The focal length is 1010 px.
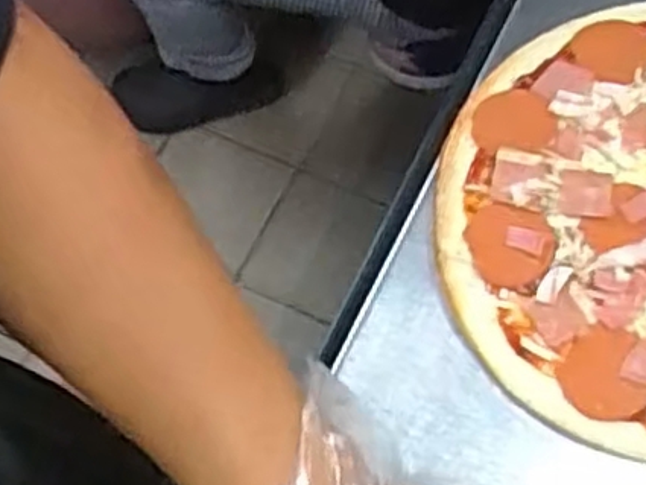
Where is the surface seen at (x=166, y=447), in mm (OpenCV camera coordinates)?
(-55, 73, 367)

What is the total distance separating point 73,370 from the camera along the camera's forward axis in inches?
14.48

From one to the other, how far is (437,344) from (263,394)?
0.18 meters

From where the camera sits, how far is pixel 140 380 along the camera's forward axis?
364 mm

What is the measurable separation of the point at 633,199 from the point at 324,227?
1.07 m

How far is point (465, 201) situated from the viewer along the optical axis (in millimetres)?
534

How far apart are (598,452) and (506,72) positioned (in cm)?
21.6

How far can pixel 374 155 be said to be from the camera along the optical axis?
5.023 feet

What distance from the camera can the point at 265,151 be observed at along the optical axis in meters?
1.59

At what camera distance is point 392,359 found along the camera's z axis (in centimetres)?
52.1

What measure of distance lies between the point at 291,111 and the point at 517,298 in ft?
3.71

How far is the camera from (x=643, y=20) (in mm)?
585

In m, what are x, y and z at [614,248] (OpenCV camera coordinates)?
(0.150, 0.003, 0.508)

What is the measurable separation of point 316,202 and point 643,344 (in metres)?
1.09

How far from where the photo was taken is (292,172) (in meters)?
1.57

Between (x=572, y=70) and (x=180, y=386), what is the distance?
0.31 m

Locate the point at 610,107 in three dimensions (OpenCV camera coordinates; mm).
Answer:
(158, -74, 542)

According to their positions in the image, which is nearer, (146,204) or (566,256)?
(146,204)

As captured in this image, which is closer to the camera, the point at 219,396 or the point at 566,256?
the point at 219,396

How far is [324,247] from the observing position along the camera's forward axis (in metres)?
1.58
